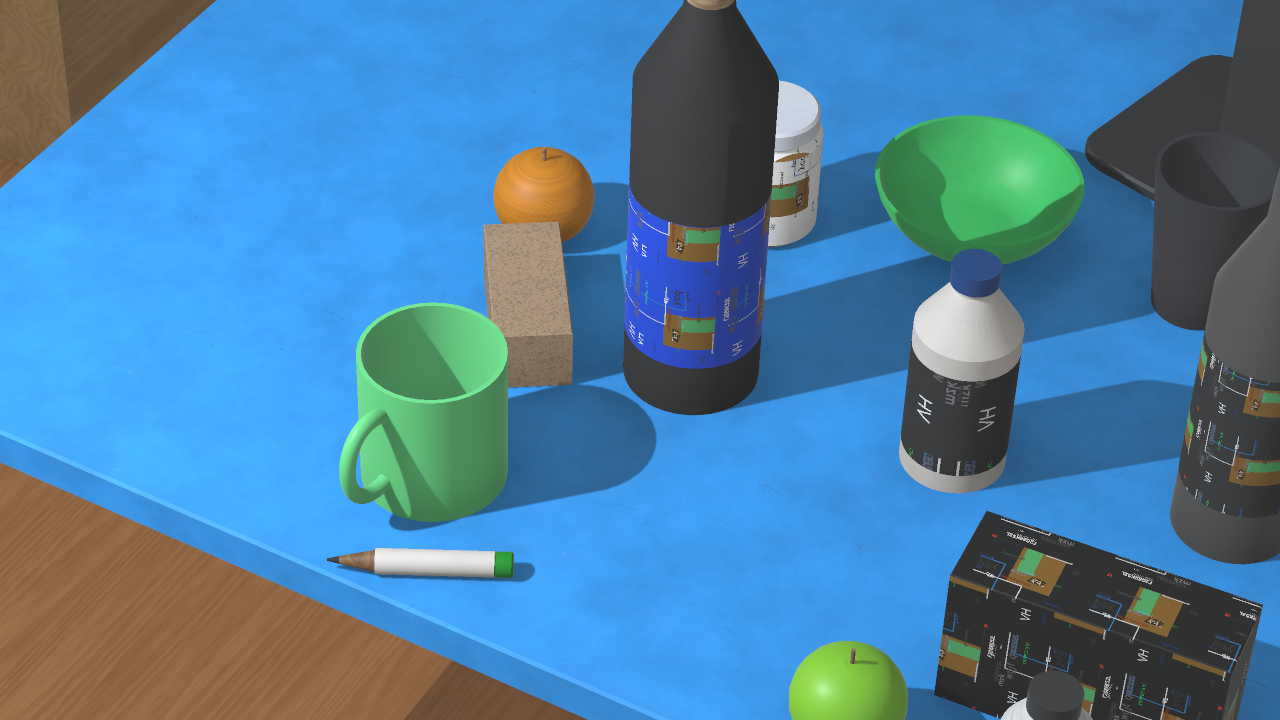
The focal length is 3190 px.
Input: Need depth of the box at <1089, 629> from the camera. (Unit: meters) Roughly is fine. Number only.
Output: 1.8
Input: Identify whichever of the mug at <429, 437> and the bowl at <978, 186> lies farther from the camera.
Output: bowl
Input: Please determine how far apart the bowl at <978, 186> and the mug at <429, 437> are. (Unit: meters) Roughly is fine. Number only.
Output: 0.5
Input: I'm trying to tell which is farther from the camera, the cup at <1203, 217> or the point at <800, 1>.
Output: point at <800, 1>
Input: Give me the depth of the point at <751, 210>. (Unit: meters) Roughly is fine. Number only.
Output: 1.9
Input: 1 m: is the point at <276, 335> farther than that from the camera?
Output: yes
Input: How far does the camera sit from the point at <745, 362>? (Unit: meters) Roughly is fine. Number only.
Output: 2.0
Input: How far from the camera would you say the point at <1017, 663> is? (Unit: meters) Roughly is fine. Number only.
Output: 1.8
